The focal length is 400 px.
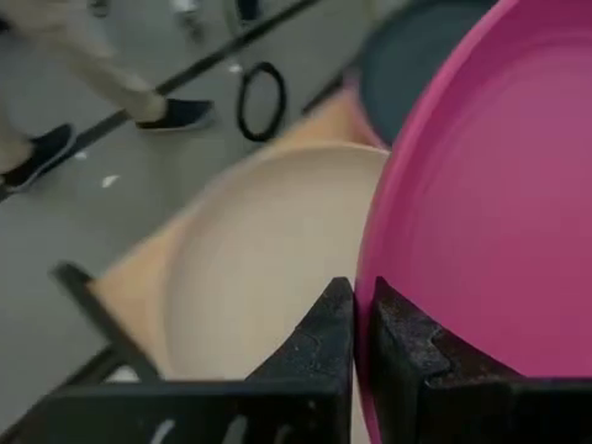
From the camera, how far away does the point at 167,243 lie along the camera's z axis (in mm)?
276

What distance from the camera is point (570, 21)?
11.1 cm

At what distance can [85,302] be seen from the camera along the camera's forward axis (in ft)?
0.858

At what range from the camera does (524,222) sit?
0.407 ft

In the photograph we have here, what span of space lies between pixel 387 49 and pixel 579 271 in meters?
0.225

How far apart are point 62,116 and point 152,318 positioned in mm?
1570

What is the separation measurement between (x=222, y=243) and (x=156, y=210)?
3.742ft

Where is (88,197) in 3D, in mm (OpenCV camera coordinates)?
(-692, -80, 1387)

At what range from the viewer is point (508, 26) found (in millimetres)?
101

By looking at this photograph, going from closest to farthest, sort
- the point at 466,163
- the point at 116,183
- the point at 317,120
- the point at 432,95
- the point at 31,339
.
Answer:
the point at 432,95 → the point at 466,163 → the point at 317,120 → the point at 31,339 → the point at 116,183

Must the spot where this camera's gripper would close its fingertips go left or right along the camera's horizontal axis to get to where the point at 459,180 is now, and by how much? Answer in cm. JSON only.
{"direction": "right", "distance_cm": 2.9}

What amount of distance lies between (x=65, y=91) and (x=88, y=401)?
1.859 meters

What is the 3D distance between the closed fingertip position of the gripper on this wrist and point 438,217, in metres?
0.032

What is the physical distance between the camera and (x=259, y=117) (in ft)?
4.911

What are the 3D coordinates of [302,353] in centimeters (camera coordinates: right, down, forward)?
(0.1, 2.1, 6.4)

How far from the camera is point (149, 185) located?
1391mm

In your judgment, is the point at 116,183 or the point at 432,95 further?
the point at 116,183

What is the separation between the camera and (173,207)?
1.341 metres

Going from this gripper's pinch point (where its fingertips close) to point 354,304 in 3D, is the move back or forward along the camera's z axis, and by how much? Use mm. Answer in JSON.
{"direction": "back", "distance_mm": 24}

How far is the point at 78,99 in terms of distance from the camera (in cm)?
158.0

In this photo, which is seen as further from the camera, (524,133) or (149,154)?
(149,154)

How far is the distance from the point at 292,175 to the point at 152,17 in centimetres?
190.4

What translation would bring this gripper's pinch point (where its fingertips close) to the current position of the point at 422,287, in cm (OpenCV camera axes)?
(1.8, -0.1, 0.6)

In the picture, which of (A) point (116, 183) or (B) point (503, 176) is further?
(A) point (116, 183)

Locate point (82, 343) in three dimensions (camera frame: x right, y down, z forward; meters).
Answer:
(-0.601, 0.343, 1.164)

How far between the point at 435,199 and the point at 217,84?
1622 mm

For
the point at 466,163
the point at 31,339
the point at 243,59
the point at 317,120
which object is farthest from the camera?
the point at 243,59
